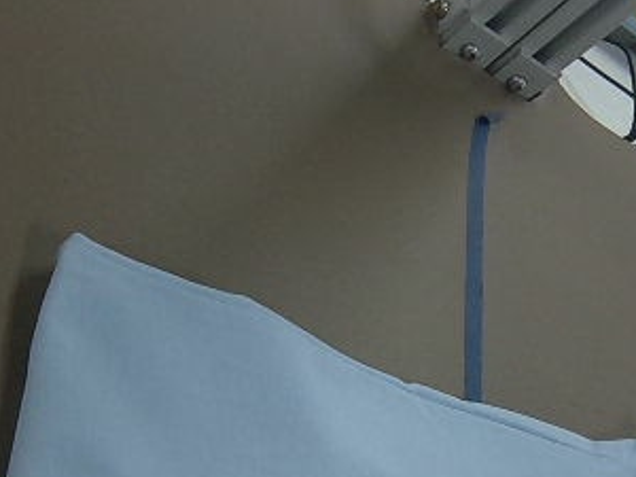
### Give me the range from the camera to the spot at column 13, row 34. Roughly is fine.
Approximately 36 cm.

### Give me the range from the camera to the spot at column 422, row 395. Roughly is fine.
Approximately 39 cm.

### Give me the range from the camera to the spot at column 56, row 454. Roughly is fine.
Approximately 29 cm.

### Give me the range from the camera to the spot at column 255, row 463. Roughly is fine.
Approximately 33 cm.

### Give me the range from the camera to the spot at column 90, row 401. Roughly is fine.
Approximately 30 cm.

